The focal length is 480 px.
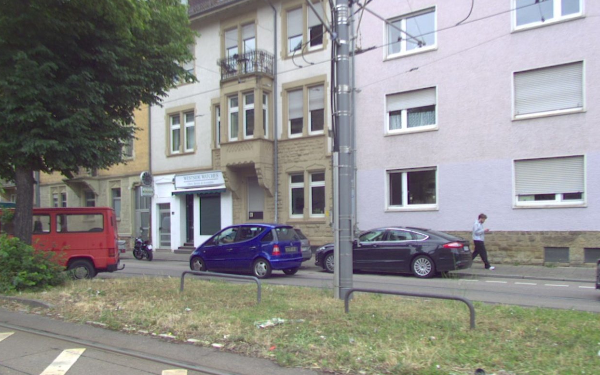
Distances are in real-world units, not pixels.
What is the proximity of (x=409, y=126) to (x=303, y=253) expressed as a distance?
316 inches

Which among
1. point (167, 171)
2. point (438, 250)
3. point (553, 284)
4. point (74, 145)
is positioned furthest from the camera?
point (167, 171)

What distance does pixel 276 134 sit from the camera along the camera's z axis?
71.8 feet

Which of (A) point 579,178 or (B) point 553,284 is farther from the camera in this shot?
(A) point 579,178

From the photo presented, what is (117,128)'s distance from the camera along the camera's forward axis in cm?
1215

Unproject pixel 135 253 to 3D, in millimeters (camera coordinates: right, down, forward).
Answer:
(-7881, 3069, 22501)

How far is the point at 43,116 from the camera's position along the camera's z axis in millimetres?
10097

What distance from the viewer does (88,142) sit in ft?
34.7

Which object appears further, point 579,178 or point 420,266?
point 579,178

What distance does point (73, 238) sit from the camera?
39.7ft

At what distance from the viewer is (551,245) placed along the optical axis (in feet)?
52.1

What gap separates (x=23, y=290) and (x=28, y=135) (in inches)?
128

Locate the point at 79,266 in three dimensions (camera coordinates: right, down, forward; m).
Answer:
(-5.75, 1.99, 12.14)

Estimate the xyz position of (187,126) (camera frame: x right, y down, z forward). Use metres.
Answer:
(-5.94, -3.11, 25.40)

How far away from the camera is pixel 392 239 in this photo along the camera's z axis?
1429 cm

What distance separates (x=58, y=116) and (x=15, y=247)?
301 centimetres

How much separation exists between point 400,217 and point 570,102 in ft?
21.5

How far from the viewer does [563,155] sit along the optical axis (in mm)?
15921

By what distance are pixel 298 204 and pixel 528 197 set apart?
10.2 metres

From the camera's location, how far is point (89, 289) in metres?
9.64

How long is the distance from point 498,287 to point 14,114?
1159cm

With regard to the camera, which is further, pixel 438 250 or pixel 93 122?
pixel 438 250

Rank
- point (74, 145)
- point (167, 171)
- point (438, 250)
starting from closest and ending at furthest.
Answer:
1. point (74, 145)
2. point (438, 250)
3. point (167, 171)
